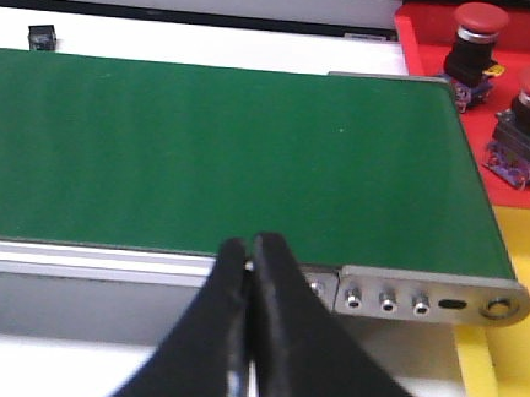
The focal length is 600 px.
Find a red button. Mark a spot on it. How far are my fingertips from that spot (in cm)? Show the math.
Where the fingertips would meet: at (264, 283), depth ~ 11.7 cm
Red button: at (477, 16), depth ~ 42.3 cm
Ahead = object depth - fingertip depth = 42.3 - 11.7 = 30.6 cm
Right of the fingertips ~ 15.7 cm
Down from the fingertips ~ -10.3 cm
Distance = sqrt(ahead**2 + right**2 + down**2) = sqrt(30.6**2 + 15.7**2 + (-10.3)**2) = 35.9 cm
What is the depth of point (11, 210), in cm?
27.2
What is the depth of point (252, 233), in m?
0.268
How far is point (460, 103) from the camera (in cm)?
45.4
